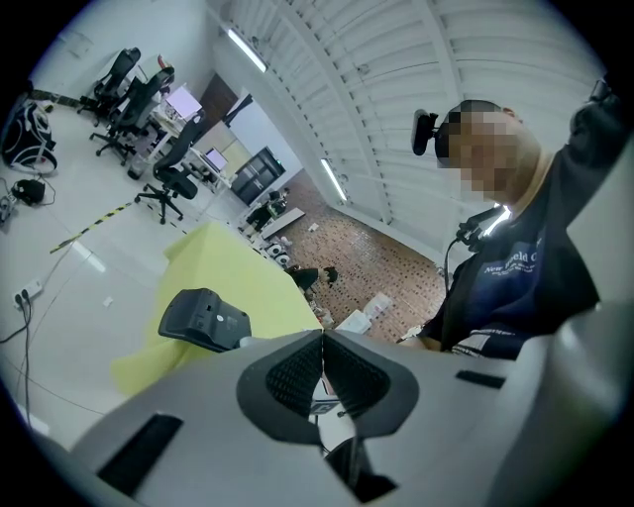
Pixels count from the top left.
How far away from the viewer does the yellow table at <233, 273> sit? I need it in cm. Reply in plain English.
Looking through the camera, the yellow table at <233, 273> is about 44.7 centimetres away.
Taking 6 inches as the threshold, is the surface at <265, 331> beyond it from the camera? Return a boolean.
true
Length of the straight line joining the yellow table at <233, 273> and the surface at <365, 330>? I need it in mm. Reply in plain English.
The real-world distance between the yellow table at <233, 273> and the surface at <365, 330> is approximately 2458 millimetres.
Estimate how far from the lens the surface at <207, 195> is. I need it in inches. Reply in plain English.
In this image, the depth of the surface at <207, 195> is roughly 122.8 inches.
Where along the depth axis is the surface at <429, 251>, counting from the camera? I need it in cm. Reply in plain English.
In camera coordinates, the surface at <429, 251> has a depth of 254.6 centimetres.
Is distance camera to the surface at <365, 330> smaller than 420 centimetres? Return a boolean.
true
